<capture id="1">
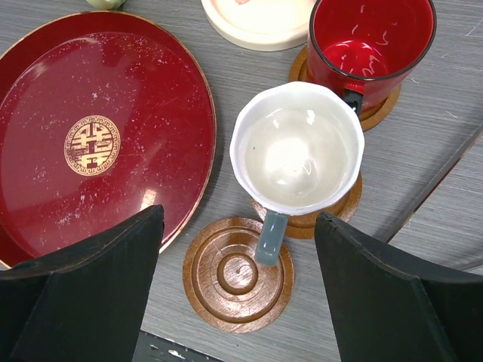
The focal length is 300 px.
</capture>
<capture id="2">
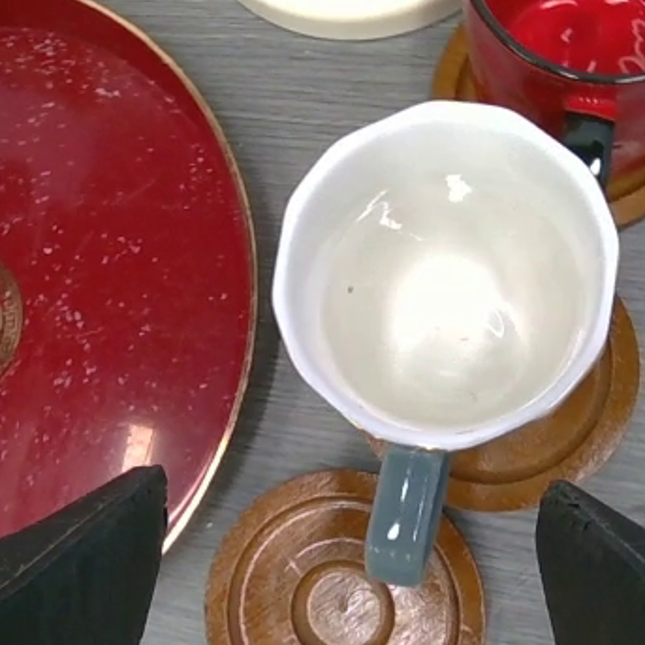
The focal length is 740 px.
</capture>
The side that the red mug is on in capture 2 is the right.
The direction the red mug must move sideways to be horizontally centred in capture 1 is left.
